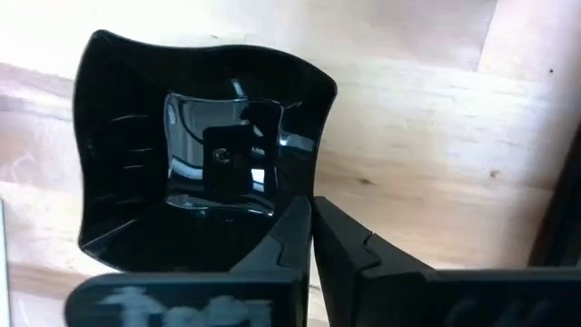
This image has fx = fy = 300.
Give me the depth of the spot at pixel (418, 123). roughly 13.2 centimetres
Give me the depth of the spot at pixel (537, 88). roughly 12.5 centimetres
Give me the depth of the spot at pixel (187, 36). roughly 13.1 centimetres
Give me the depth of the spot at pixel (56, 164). roughly 14.7 centimetres
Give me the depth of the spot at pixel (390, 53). roughly 12.6 centimetres
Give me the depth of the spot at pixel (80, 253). roughly 15.7 centimetres
